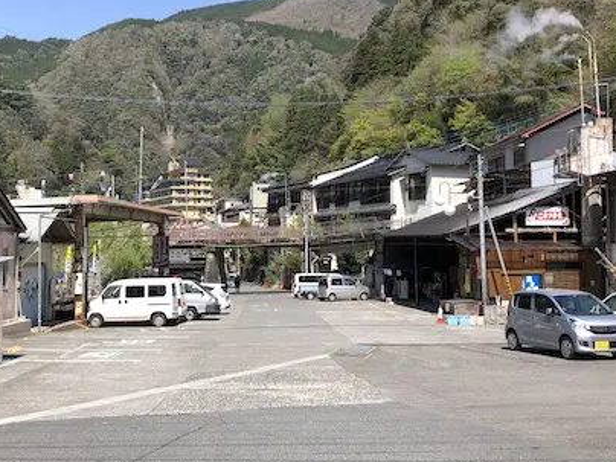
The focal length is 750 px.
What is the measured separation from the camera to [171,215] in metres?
48.2

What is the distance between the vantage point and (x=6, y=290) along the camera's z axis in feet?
85.5

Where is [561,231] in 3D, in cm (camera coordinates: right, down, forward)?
(1283, 2, 3884)

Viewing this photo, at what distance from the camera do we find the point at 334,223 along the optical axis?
72156mm

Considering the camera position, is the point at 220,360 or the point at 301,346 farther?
the point at 301,346

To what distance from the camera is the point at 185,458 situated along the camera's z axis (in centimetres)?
805

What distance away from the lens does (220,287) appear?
4062cm

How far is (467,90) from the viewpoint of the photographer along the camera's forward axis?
7059 cm

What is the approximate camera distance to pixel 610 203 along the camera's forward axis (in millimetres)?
34821

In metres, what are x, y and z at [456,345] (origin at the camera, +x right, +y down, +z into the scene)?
(4.49, 3.47, 22.93)

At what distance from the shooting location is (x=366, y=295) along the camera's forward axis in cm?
5560

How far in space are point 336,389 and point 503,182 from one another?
4176cm

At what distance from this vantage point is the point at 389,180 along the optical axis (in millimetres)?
67597

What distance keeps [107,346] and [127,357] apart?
10.2ft

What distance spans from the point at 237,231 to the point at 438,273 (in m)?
22.7

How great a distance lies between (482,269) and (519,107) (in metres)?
34.5

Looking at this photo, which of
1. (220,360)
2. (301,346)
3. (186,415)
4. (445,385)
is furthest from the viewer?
(301,346)

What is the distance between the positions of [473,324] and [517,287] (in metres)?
6.68

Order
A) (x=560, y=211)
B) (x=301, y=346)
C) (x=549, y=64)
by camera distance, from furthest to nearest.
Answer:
(x=549, y=64)
(x=560, y=211)
(x=301, y=346)

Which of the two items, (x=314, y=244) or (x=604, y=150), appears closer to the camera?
(x=604, y=150)

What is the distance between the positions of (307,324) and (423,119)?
50999 millimetres

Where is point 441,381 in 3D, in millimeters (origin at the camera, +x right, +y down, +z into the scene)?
(2573, 2928, 14612)

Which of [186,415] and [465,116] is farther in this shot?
[465,116]
